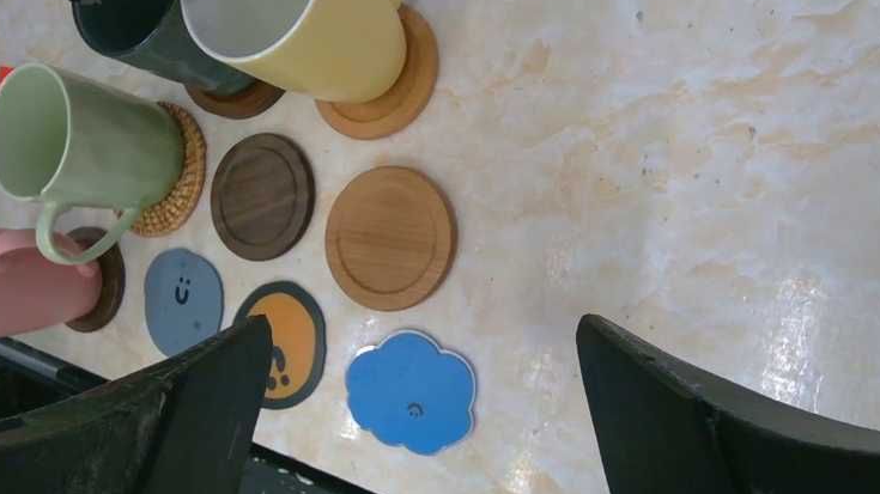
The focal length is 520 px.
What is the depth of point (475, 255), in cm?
30.6
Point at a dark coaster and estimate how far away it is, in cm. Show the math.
Position in the image: (262, 183)
Endpoints: (262, 134), (262, 260)
Span in the image = 260 − 134 = 126 px
Real span ≈ 8.8 cm
Depth = focal length × real span / span in the image = 520 × 8.8 / 126 = 36.3 cm
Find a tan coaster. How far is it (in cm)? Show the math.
Position in the image: (389, 233)
Endpoints: (390, 166), (390, 310)
Span in the image = 310 − 166 = 144 px
Real span ≈ 8.9 cm
Depth = focal length × real span / span in the image = 520 × 8.9 / 144 = 32.1 cm
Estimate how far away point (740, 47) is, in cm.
25.5
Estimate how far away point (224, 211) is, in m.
0.376
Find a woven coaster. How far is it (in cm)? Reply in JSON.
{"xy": [163, 218], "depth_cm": 39.9}
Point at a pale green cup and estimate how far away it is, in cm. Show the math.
Position in the image: (86, 141)
Endpoints: (17, 199), (131, 95)
Span in the image = √((131 − 17)² + (199 − 95)²) = 154 px
Real span ≈ 9.8 cm
Depth = focal length × real span / span in the image = 520 × 9.8 / 154 = 33.1 cm
